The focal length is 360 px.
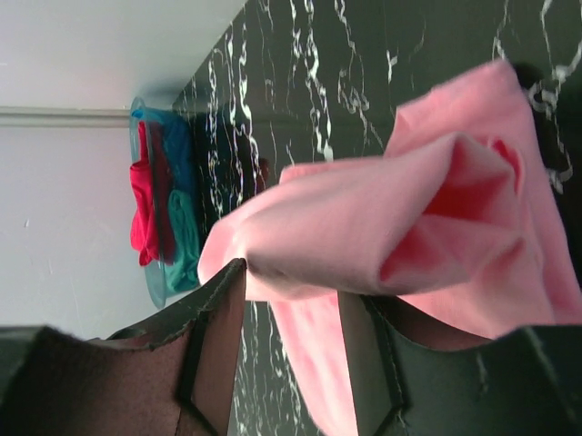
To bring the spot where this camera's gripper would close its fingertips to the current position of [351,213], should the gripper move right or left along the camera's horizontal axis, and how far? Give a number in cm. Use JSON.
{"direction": "right", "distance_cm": 2.1}

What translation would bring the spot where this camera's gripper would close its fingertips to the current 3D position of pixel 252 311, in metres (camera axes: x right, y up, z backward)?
(-0.051, -0.092, -0.295)

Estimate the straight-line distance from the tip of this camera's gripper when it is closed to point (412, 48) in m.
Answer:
0.14

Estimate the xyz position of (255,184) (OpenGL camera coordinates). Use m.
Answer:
(-0.044, 0.041, -0.393)

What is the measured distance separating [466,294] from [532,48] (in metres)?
0.10

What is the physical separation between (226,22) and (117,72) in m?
0.21

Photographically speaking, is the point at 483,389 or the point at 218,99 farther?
the point at 218,99

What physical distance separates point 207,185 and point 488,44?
454mm

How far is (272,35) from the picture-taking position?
0.32m

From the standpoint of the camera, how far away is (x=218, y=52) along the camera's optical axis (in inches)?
17.46

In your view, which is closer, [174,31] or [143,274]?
[174,31]

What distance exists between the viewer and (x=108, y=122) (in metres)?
0.69

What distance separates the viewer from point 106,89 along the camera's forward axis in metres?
0.57

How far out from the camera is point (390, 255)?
11.0cm

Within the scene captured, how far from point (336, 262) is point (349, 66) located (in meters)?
0.17

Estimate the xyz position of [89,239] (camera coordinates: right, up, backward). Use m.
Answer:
(-0.405, -0.034, -0.697)

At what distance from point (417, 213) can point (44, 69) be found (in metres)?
0.55

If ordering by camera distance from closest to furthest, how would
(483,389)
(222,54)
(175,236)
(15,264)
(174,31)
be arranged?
(483,389) → (174,31) → (222,54) → (175,236) → (15,264)

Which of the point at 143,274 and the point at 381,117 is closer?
the point at 381,117

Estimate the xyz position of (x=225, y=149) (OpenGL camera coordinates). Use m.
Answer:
(-0.089, 0.094, -0.461)

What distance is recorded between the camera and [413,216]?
113mm

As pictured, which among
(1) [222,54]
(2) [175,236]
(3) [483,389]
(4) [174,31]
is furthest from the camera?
(2) [175,236]

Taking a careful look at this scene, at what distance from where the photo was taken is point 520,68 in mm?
144

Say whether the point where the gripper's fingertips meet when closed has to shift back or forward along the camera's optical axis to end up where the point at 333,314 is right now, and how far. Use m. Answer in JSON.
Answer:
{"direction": "forward", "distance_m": 0.065}

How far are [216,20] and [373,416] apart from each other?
16.68 inches

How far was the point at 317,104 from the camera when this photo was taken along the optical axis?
0.27 m

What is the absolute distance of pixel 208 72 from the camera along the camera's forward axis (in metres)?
0.49
